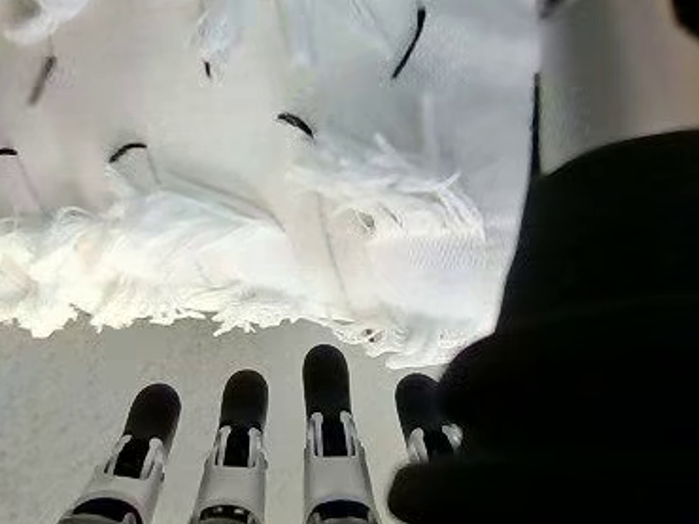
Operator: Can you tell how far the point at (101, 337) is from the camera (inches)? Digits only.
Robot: 16.9
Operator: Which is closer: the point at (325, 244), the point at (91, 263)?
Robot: point at (325, 244)
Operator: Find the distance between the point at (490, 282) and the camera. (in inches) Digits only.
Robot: 9.3
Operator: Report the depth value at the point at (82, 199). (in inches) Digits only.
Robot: 10.3
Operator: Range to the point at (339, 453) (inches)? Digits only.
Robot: 4.8
